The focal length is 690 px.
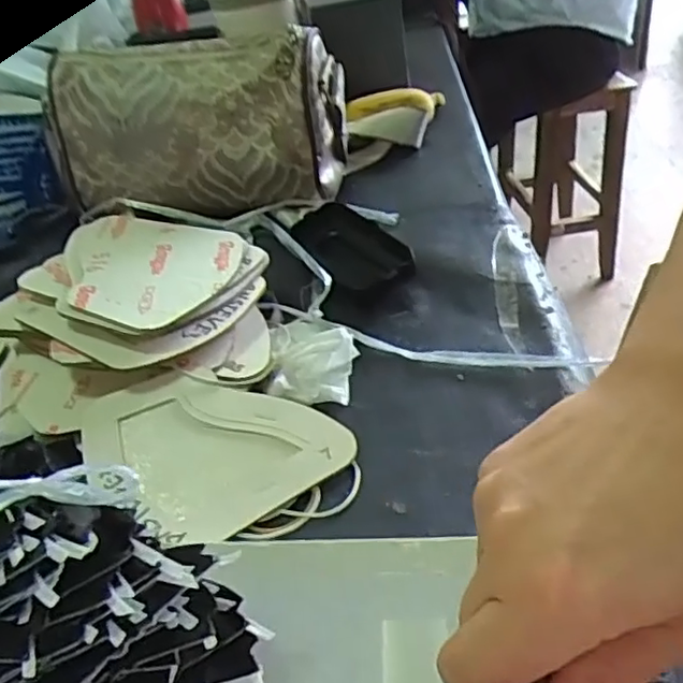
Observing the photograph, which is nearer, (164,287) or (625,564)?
(625,564)

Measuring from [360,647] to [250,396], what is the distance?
16.8 cm

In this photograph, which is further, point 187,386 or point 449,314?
point 449,314

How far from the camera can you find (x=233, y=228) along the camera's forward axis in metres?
0.572

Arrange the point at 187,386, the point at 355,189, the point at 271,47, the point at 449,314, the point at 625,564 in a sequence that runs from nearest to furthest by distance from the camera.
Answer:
1. the point at 625,564
2. the point at 187,386
3. the point at 449,314
4. the point at 271,47
5. the point at 355,189

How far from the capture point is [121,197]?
0.587m

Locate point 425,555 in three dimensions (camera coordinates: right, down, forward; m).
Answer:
(0.036, 0.092, 0.297)

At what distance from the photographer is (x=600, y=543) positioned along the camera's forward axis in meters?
0.185

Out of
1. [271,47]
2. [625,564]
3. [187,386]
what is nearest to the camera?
[625,564]

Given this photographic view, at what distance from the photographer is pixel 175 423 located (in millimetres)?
388

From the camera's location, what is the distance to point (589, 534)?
0.188m

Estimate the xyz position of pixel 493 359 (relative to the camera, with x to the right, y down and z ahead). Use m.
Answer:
(0.093, 0.011, 0.423)

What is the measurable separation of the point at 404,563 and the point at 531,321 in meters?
0.215

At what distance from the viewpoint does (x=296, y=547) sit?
12.12 inches

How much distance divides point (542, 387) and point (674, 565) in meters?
0.220

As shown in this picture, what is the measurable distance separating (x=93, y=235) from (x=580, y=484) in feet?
1.311

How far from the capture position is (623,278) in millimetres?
1798

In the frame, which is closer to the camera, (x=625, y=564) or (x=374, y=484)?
(x=625, y=564)

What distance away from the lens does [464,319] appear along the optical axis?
1.517 feet

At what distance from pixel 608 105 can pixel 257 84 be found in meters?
1.364

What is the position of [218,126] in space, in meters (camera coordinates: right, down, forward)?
(-0.097, -0.170, 0.546)

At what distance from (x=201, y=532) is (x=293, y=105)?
33.1 centimetres

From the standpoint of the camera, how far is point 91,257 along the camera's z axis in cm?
46.4
